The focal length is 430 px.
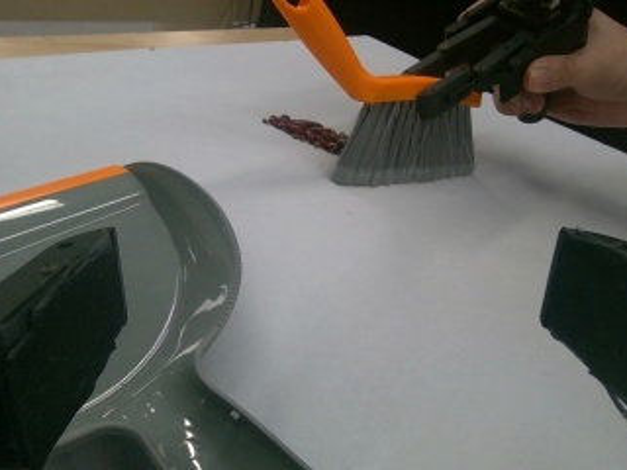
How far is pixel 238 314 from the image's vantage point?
0.194m

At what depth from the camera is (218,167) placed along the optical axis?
285 millimetres

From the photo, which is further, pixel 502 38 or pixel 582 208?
pixel 582 208

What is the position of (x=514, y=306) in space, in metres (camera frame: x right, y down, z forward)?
(0.116, 0.041, 0.253)

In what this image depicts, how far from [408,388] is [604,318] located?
0.401ft

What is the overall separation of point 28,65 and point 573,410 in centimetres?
43.0

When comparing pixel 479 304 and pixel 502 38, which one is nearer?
pixel 479 304

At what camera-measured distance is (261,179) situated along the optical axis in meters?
0.288

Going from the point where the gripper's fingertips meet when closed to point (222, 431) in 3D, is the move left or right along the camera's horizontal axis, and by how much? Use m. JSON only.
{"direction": "left", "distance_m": 0.029}

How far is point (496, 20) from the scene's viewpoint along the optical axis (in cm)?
32.0

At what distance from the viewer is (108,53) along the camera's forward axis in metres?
0.387

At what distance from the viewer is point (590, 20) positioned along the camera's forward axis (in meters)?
0.316

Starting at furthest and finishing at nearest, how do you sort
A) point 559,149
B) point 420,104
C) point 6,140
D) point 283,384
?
1. point 559,149
2. point 420,104
3. point 6,140
4. point 283,384

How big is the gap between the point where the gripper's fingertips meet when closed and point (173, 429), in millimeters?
69

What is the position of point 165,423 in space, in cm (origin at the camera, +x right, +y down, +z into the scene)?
(-4.2, 5.4, 11.8)

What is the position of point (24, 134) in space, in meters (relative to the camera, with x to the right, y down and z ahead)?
(-0.181, -0.063, 0.254)

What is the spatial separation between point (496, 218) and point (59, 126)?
0.318 metres

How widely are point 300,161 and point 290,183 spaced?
1.36 inches

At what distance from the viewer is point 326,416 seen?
0.168 metres

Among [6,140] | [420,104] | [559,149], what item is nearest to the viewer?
[6,140]

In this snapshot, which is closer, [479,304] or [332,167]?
[479,304]

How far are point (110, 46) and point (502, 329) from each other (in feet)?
1.526

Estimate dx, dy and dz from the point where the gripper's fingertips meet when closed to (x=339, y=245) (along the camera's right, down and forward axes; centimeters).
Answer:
(1.2, 0.4, 14.2)

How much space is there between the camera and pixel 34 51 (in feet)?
1.286

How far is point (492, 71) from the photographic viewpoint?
0.303 metres

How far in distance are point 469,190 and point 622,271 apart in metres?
0.291

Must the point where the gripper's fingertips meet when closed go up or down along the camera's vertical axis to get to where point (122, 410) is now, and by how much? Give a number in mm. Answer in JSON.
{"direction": "down", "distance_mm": 48}
